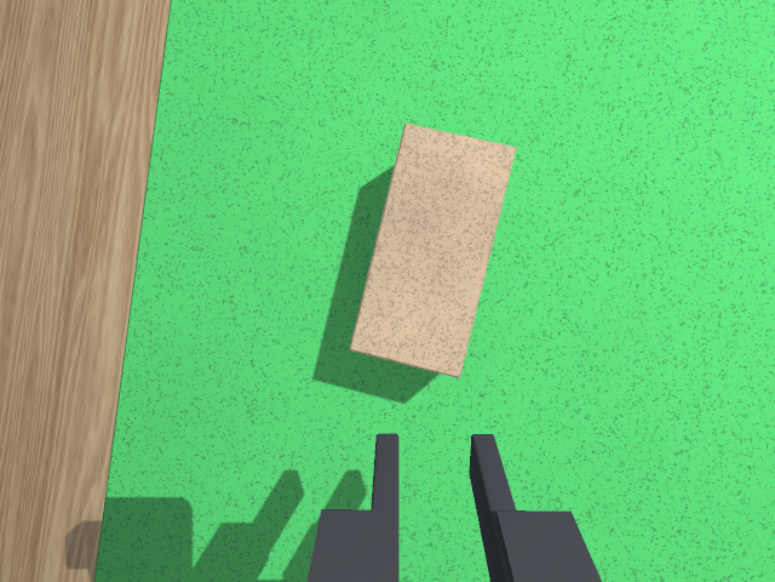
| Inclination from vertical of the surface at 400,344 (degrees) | 90° |
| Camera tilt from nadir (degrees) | 4° |
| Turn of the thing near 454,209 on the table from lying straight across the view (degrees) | 76° |
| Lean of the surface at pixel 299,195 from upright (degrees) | 90° |
